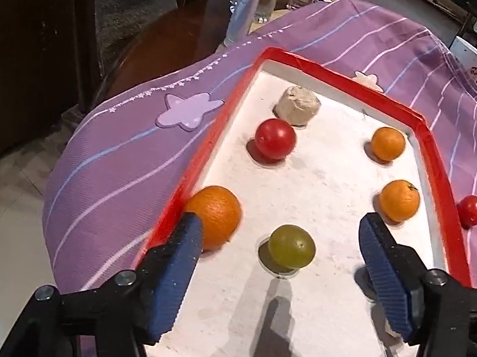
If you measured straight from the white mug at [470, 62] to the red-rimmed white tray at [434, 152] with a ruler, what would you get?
0.392 metres
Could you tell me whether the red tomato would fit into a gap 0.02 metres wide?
no
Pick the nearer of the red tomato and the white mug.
the red tomato
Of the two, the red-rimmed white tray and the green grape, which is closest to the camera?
the green grape
